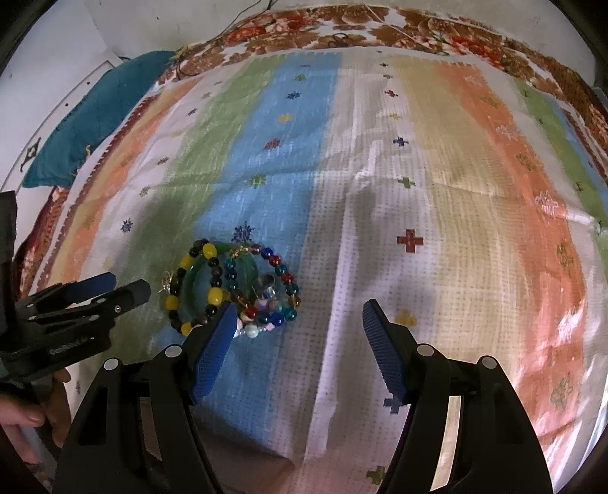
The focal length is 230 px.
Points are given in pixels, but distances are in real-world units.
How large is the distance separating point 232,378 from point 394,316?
12.7cm

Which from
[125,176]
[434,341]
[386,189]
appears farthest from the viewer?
[125,176]

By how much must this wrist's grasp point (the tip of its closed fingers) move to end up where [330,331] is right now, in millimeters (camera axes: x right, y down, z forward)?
(17, 20, 23)

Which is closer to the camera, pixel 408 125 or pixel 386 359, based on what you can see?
pixel 386 359

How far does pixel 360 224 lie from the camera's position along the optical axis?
0.593 feet

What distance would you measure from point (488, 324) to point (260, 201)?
222mm

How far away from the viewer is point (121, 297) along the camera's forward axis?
12.2 cm

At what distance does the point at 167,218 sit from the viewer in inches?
9.38

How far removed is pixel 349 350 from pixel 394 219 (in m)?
0.106

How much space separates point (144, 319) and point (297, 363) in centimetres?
15.7

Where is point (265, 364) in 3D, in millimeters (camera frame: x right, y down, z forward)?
(-28, 83, 151)

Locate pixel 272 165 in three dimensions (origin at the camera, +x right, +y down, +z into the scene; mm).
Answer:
(-32, -86, 232)

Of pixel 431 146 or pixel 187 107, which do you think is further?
pixel 187 107

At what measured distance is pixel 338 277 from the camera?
0.167 meters

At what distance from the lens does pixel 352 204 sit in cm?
19.0

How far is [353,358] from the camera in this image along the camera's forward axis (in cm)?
14.0

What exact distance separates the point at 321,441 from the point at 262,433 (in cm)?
4.3

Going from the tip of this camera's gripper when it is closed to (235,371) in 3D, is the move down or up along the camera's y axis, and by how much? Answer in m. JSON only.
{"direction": "down", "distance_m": 0.056}

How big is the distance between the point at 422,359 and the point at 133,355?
23.9 centimetres

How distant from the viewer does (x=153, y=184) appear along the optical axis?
274 millimetres

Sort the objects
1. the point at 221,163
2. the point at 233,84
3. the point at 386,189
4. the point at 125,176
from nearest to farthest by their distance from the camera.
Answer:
the point at 386,189 → the point at 221,163 → the point at 125,176 → the point at 233,84

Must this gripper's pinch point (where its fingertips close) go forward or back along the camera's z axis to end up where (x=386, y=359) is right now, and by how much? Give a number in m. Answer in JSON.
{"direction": "back", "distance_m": 0.049}

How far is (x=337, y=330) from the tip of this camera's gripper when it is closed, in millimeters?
37

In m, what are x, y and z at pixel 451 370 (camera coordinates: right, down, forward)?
(0.053, 0.044, 0.063)

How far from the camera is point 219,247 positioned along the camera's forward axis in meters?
0.200

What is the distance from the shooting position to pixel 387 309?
0.493 feet
